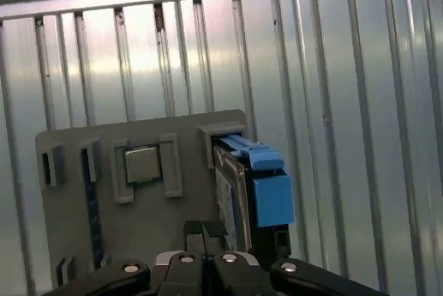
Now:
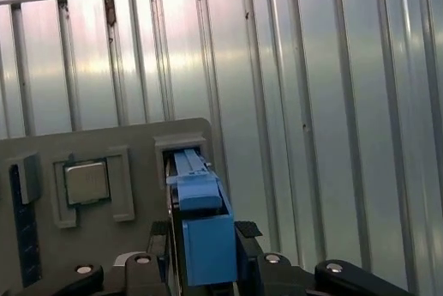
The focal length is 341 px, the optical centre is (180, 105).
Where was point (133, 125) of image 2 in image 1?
[181, 116]
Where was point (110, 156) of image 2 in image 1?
[162, 142]
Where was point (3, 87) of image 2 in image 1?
[68, 83]
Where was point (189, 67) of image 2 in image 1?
[227, 67]
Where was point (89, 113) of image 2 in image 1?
[142, 105]
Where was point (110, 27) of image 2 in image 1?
[158, 31]
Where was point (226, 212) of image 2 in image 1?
[284, 174]
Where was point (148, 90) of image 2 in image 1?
[192, 86]
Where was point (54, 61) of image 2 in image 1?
[112, 61]
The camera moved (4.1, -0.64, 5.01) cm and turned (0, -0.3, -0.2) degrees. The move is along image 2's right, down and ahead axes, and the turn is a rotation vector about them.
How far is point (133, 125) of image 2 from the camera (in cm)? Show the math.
Same point in image 1: (181, 116)
Lens distortion: small
With the camera's turn undone = (181, 116) rotated by (0, 0.3, 0.2) degrees = (183, 116)
Disparity in x = 183 - 133 = 50 px
Pixels from centre = 183 - 180 = 3 px
Depth = (focal length * move right - pixels from centre * move ahead) / disparity = (341 * 4.1 - 3 * 5.01) / 50 = (1398.1 - 15.03) / 50 = 1383.07 / 50 = 27.7 cm
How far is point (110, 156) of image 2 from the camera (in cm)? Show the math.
Same point in image 1: (162, 142)
Lens distortion: small
With the camera's turn undone = (162, 142) rotated by (0, 0.3, 0.2) degrees = (164, 142)
Disparity in x = 164 - 110 = 54 px
Pixels from centre = 164 - 180 = -16 px
Depth = (focal length * move right - pixels from centre * move ahead) / disparity = (341 * 4.1 - (-16) * 5.01) / 54 = (1398.1 - (-80.16)) / 54 = 1478.26 / 54 = 27.4 cm
